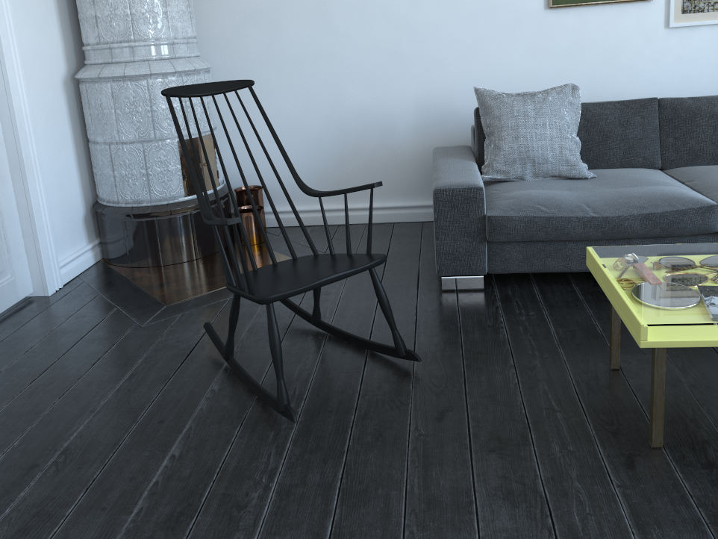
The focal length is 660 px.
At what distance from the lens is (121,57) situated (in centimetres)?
327

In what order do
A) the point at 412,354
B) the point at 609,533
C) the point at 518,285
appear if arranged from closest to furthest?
the point at 609,533
the point at 412,354
the point at 518,285

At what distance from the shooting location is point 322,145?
3.96 meters

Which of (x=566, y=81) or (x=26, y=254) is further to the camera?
(x=566, y=81)

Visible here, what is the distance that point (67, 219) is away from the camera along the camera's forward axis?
3.47 metres

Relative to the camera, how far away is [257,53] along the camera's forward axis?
12.5 ft

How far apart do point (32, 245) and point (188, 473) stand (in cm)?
183

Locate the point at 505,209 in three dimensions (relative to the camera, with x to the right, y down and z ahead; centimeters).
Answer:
(63, -26, 282)

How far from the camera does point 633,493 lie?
1.70 metres

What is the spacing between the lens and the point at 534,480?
1771 mm

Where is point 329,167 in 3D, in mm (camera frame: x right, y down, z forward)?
(-182, -625, 4002)

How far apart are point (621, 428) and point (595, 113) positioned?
6.38 feet

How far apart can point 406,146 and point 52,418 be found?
2436 mm

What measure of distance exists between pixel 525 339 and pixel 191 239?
1.94 meters

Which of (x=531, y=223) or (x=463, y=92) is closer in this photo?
(x=531, y=223)

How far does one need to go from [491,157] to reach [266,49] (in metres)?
1.54

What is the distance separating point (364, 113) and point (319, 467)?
246 centimetres

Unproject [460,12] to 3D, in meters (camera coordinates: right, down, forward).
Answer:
(0.58, -1.46, 3.60)

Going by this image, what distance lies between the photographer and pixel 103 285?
3.38 metres

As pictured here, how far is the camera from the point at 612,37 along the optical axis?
3557 mm

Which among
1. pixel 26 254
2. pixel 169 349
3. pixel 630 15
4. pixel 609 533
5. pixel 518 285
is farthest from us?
pixel 630 15

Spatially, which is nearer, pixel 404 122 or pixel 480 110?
pixel 480 110

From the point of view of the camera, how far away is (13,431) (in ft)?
7.13
